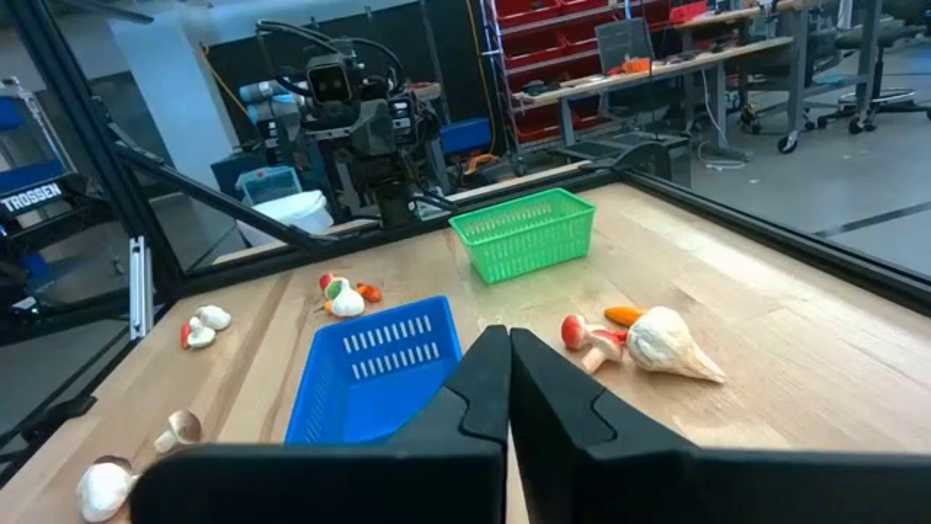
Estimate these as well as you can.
Q: If the gripper moved a little to the left in this view, would it get closer to the mushroom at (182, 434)?
A: Yes.
Q: If the image is rotated 180 degrees, which side of the garlic bulb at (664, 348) does the mushroom end up on: right or left?
A: Right.
Q: If the gripper pushed the garlic bulb sideways away from itself, which way would the garlic bulb slide, left or right, from the camera's view?
A: Right.
